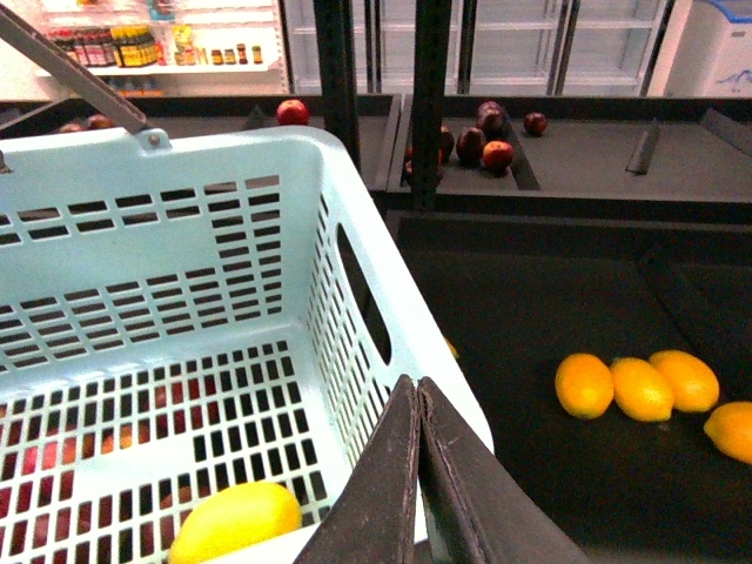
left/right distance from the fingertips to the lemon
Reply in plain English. Seen from the wrist camera, the lemon is offset from the fingertips by 3.6 inches left.
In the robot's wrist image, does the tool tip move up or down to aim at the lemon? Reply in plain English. To point straight at the lemon, the robot's hand shifts in its camera picture down.
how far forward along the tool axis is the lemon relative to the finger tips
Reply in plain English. To be level with the lemon, the gripper must still advance 3.7 inches.
